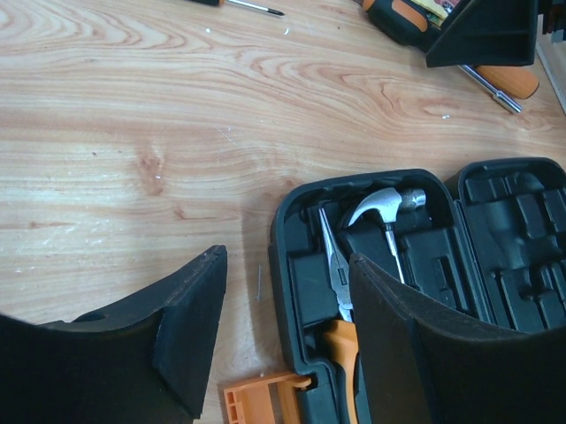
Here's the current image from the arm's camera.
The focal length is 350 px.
Q1. How far back from the lens is the orange-handled pliers at 340,340? [metres] Just the number.
A1. 0.204

Q2. How far back from the lens is point 131,59? [metres] Just the number.
A2. 0.225

Q3. How far back from the lens is point 169,231? [metres] Just the number.
A3. 0.209

Q4. How far back from the lens is point 250,71? [metres] Just the number.
A4. 0.256

Q5. How far back from the lens is point 178,324? [metres] Just the number.
A5. 0.085

Q6. How far back from the lens is point 447,303? [metres] Just the number.
A6. 0.245

Q7. Find the distance between point 330,272 and the camera. [metres] Just the number.
A7. 0.217

Q8. Quick one: depth of point 161,70? [metres] Just the number.
A8. 0.231

